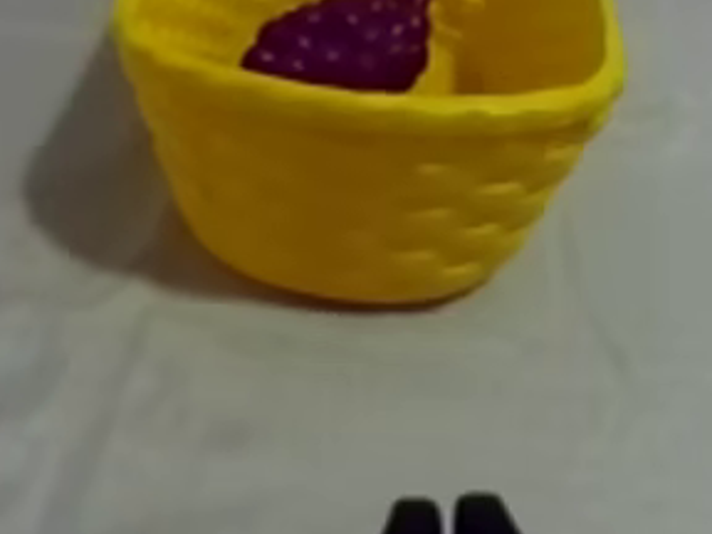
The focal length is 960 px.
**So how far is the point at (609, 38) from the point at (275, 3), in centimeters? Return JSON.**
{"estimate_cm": 22.4}

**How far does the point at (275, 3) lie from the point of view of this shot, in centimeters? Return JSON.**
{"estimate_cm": 50.6}

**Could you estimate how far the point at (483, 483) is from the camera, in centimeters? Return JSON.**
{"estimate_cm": 34.0}

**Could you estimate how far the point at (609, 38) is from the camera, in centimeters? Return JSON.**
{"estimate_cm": 33.9}

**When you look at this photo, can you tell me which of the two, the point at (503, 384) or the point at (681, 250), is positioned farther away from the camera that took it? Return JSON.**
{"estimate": "point at (681, 250)"}

